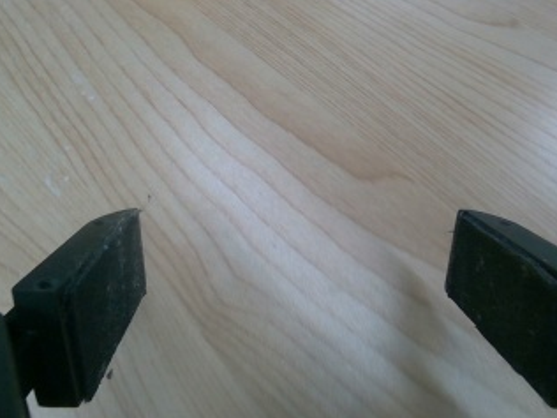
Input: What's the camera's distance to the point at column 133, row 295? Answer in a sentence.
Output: From the lens, the point at column 133, row 295 is about 101mm away.
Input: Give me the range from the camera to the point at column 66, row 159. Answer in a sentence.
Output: The point at column 66, row 159 sits 140mm from the camera.
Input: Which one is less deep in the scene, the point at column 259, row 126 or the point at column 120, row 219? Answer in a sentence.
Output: Looking at the point at column 259, row 126 and the point at column 120, row 219, the camera sits closer to the point at column 120, row 219.
